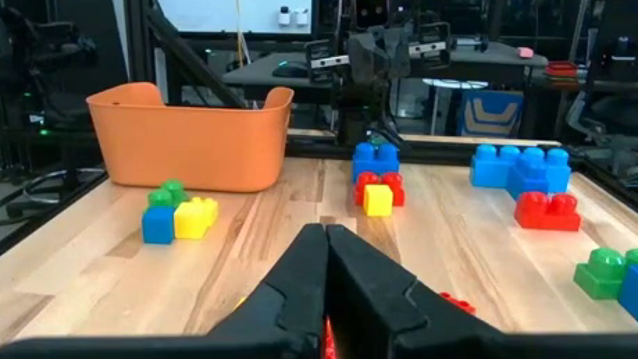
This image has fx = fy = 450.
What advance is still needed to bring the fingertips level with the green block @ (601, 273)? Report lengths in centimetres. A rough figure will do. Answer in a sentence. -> The approach depth from the fingertips to the green block @ (601, 273) is about 25cm.
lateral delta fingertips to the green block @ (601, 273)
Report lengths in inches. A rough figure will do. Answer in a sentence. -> Measured left/right from the fingertips, the green block @ (601, 273) sits 11in right.
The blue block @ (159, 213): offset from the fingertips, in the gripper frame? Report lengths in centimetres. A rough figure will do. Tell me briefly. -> Move the gripper 15cm left, 16cm down and 33cm forward.
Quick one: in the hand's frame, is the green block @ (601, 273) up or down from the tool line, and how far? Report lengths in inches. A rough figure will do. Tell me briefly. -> Move 7in down.
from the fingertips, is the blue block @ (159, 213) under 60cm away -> yes
